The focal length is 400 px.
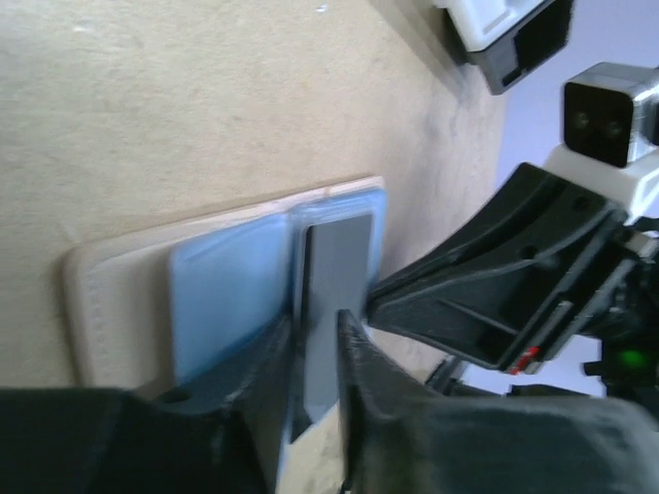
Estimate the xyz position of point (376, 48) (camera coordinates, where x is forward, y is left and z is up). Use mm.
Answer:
(189, -20, 96)

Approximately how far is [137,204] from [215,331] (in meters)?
0.043

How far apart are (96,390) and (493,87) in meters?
0.373

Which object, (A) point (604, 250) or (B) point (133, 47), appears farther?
(A) point (604, 250)

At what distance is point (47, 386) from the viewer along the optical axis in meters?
0.080

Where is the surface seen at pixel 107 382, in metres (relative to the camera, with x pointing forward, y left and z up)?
(0.091, 0.052, -0.030)

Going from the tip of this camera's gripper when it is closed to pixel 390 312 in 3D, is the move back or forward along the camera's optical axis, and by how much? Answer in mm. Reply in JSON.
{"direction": "forward", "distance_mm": 36}

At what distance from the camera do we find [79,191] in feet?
0.260

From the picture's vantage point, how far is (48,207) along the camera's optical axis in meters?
0.075

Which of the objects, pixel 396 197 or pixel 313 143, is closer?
pixel 313 143

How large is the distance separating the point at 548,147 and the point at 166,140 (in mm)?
689

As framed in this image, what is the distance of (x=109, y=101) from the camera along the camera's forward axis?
0.082 metres

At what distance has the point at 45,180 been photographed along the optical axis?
0.242 feet

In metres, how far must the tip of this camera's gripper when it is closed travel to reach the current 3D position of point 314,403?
0.040

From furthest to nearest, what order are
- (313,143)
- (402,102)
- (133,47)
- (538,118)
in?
(538,118) > (402,102) > (313,143) > (133,47)

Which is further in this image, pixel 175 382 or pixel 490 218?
pixel 490 218

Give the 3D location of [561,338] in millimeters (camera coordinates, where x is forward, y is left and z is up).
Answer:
(202, -115, -44)

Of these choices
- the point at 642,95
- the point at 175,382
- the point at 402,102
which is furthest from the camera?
the point at 402,102

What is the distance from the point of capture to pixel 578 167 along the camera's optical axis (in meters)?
0.217

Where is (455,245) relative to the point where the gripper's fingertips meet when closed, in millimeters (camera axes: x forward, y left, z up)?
(53, -69, 27)

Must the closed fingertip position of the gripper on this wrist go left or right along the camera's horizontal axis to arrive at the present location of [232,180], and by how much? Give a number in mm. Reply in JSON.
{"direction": "left", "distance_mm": 22}

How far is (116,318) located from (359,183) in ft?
0.425

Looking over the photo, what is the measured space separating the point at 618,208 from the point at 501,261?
0.191 feet

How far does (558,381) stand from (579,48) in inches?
21.24

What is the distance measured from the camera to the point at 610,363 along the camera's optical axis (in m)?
0.269

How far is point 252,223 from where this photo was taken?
124 mm

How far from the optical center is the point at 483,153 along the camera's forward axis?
512 mm
